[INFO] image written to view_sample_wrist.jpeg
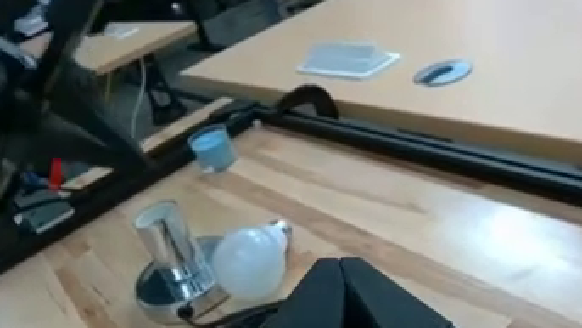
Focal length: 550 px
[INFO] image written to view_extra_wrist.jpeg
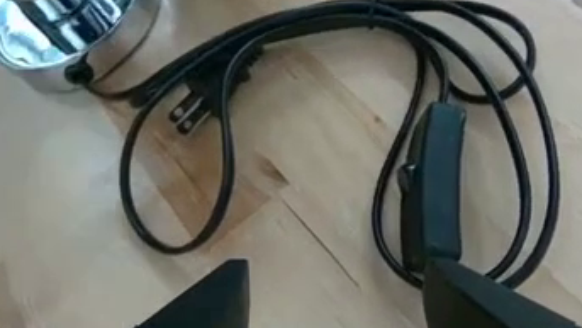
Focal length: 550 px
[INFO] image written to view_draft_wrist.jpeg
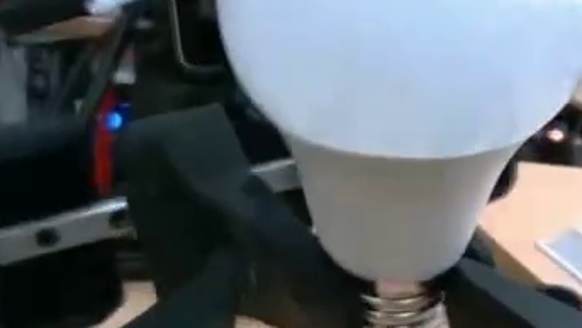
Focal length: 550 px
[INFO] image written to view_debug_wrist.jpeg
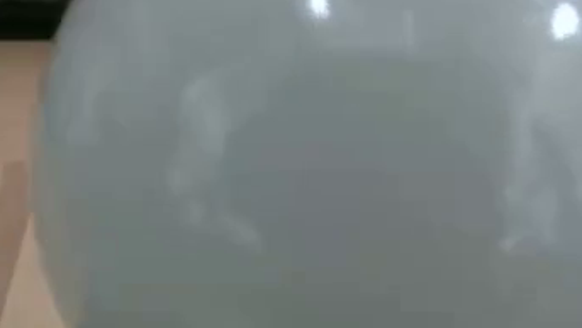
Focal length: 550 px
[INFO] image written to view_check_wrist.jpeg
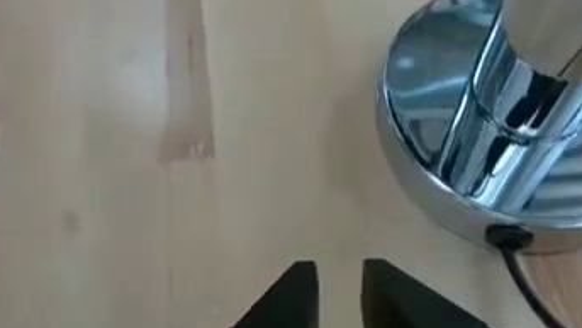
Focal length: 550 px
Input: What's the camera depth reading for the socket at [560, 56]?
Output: 5.4 inches
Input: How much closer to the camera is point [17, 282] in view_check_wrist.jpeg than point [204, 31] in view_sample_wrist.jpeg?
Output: 159.7 inches
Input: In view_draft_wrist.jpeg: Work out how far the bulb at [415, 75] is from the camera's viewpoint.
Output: 2.8 inches
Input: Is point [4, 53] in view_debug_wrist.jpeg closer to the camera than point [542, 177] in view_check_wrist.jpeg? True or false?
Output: False
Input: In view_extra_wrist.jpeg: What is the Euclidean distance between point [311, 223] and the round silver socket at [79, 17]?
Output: 6.4 inches
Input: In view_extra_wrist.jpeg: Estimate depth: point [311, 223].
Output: 8.6 inches
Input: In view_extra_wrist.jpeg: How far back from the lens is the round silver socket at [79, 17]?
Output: 11.1 inches
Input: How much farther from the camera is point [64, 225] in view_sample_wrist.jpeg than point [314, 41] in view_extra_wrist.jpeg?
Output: 16.5 inches
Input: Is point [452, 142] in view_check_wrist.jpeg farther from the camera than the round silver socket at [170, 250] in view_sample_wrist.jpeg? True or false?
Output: False
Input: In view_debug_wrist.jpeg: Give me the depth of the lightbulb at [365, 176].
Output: 2.0 inches
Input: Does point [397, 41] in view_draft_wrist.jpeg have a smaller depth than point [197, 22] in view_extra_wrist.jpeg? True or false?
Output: True
